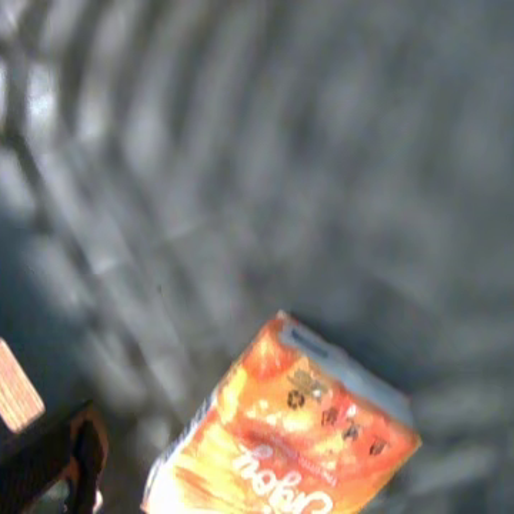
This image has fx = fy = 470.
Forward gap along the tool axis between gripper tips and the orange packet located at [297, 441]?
1.8cm

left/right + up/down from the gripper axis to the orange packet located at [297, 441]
0.6cm to the left, 2.6cm down

